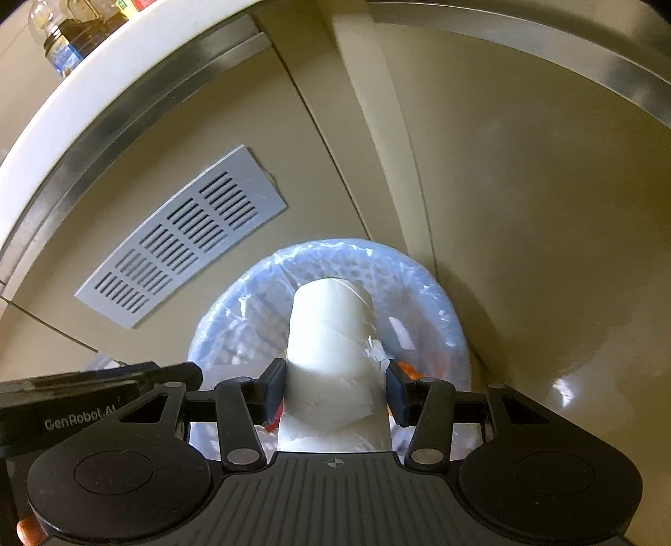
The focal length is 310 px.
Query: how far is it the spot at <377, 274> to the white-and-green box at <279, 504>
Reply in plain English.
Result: The camera can't see the white-and-green box from here.
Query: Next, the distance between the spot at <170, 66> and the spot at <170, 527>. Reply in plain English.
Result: Somewhere around 0.235 metres.
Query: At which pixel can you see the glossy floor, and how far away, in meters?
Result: <566, 357>, 0.152 metres
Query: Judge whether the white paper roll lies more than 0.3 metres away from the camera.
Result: no
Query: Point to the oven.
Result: I can't answer that: there isn't an oven in the photo.
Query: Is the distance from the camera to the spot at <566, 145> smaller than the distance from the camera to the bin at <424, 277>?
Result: yes
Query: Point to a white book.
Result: No white book in view, so I can't say.
